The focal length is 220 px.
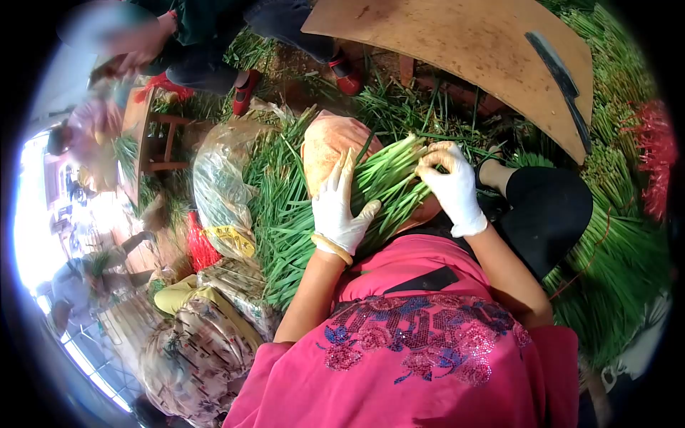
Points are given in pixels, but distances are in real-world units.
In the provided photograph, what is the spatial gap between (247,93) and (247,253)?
70.5 centimetres

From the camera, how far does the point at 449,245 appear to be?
0.339 meters

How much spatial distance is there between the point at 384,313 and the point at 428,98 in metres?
0.706

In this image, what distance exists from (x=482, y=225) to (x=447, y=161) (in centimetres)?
10.2

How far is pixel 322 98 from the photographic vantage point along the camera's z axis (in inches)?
30.33

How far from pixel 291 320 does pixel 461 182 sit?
12.98 inches

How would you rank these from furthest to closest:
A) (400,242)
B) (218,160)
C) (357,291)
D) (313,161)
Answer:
(218,160) → (313,161) → (400,242) → (357,291)

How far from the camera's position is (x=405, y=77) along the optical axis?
0.593 m

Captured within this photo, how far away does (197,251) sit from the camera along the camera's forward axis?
1066 millimetres

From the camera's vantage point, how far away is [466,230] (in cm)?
27.7

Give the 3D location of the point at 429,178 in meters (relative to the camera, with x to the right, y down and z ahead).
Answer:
(0.112, -0.051, 0.294)

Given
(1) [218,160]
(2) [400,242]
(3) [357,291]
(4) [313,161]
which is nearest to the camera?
(3) [357,291]

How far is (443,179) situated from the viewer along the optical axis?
28.4 centimetres

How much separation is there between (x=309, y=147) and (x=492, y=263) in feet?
1.222

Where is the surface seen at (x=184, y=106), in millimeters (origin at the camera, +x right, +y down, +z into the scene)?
(-1006, -657, 921)

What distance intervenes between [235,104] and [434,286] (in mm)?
1071

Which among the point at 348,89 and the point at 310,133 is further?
the point at 348,89

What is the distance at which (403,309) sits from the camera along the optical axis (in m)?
0.209

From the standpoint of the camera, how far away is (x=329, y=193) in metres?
0.333

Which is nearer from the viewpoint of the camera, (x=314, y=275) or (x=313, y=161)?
(x=314, y=275)

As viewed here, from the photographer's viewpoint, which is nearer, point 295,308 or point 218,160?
point 295,308

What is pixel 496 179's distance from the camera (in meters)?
0.507

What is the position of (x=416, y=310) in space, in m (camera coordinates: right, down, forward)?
(0.069, 0.099, 0.205)
